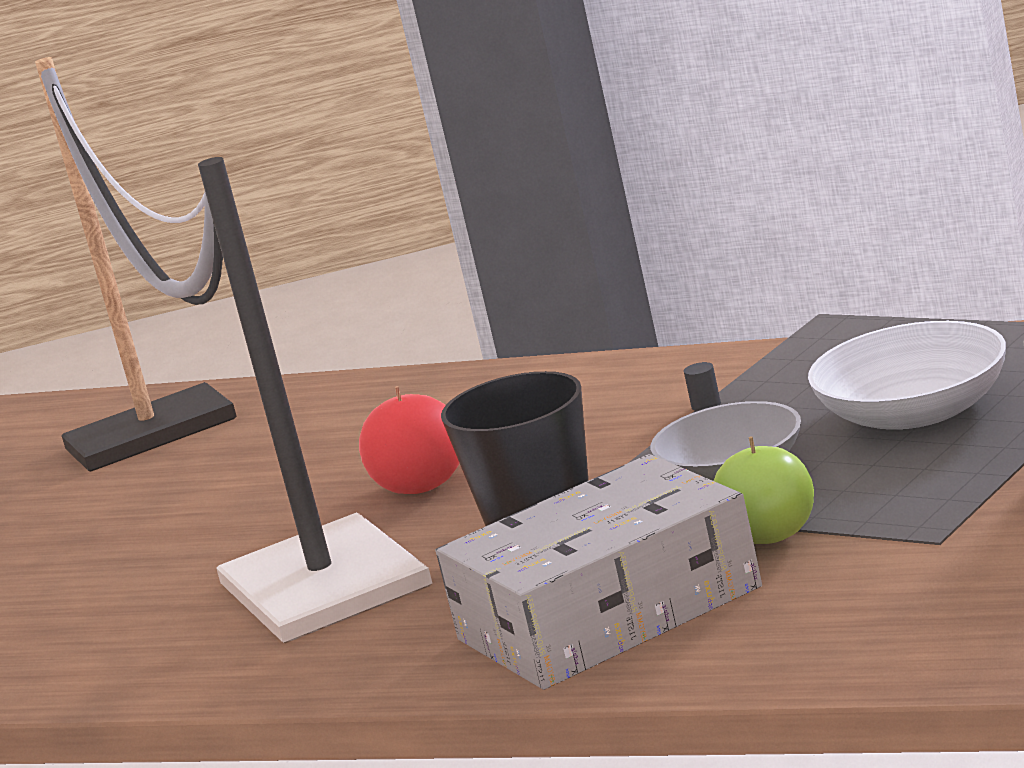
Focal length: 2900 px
> Please give distance of the cup @ column 519, row 440 from the cap @ column 702, row 386. Give it in feet. Just the number.
0.8
> Please tell me the depth of the cap @ column 702, row 386 as seen from the camera. Give it in feet. Just the number.
6.5
> What's the distance to the cup @ column 519, row 440 from the camera position (feet)? Just the number.
5.9
> How do the spot at column 481, row 537 and the spot at column 227, row 31 compare, which is closer to the camera?
spot at column 481, row 537
> How much larger is the depth of the bowl @ column 725, row 434 than that of the box @ column 599, row 569 (feet)? Just the number.
0.8
> What's the depth to the spot at column 208, row 273 (feet)? Just the number.
6.1
> depth of the spot at column 314, row 540
Give it in feet. Just the number.
6.1
